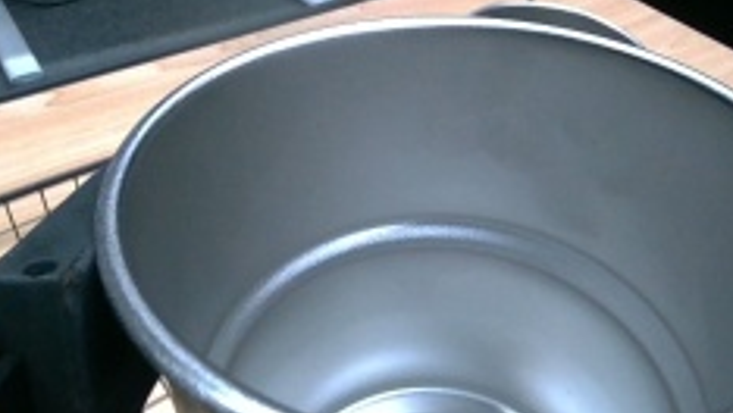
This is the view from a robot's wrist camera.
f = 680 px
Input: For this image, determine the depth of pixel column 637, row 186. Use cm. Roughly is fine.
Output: about 9 cm
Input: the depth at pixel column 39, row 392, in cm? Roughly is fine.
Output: about 7 cm
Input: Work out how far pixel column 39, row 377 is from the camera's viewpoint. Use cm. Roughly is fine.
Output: about 7 cm
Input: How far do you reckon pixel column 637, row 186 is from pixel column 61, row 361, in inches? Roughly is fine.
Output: about 3 in
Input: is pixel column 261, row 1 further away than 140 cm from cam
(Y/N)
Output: Y
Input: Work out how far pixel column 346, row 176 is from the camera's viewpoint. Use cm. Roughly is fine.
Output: about 11 cm
